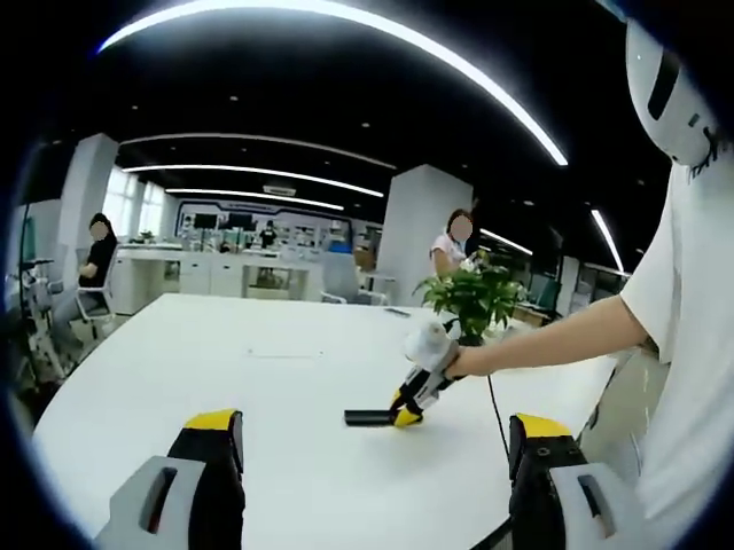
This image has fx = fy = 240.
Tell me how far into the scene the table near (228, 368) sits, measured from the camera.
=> 46 centimetres
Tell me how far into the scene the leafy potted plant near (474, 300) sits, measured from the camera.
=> 76 centimetres
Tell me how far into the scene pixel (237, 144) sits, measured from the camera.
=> 216 centimetres
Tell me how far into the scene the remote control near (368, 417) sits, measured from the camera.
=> 39 centimetres
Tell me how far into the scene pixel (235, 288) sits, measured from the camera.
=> 192 centimetres
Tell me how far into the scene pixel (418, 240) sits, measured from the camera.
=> 226 centimetres
